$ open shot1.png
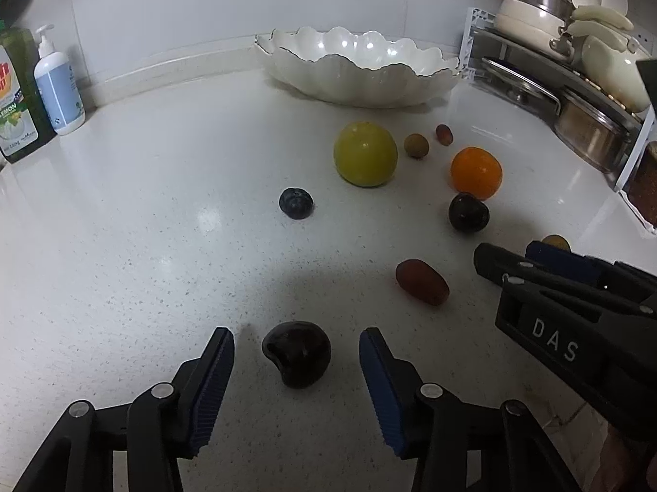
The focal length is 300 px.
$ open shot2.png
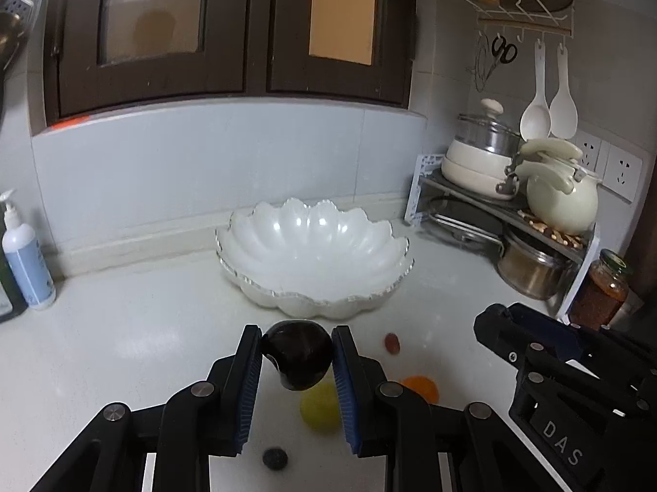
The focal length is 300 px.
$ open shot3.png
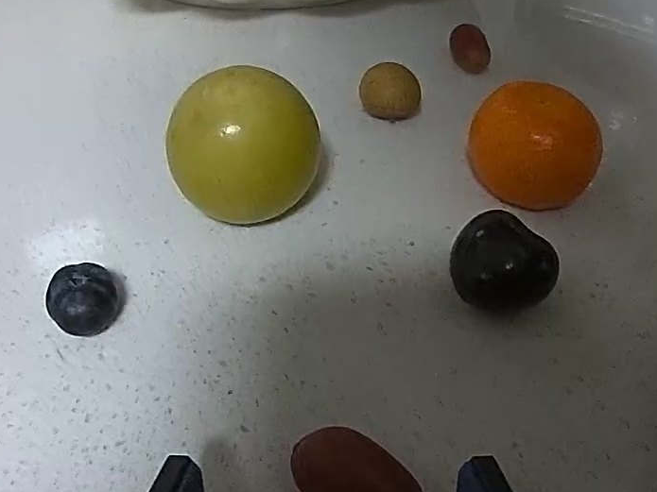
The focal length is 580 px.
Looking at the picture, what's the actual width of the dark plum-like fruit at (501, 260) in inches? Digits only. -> 1.2
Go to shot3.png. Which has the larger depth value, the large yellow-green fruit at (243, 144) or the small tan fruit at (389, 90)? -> small tan fruit
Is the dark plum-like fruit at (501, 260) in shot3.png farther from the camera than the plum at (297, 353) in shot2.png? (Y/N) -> Y
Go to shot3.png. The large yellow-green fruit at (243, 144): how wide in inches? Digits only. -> 1.8
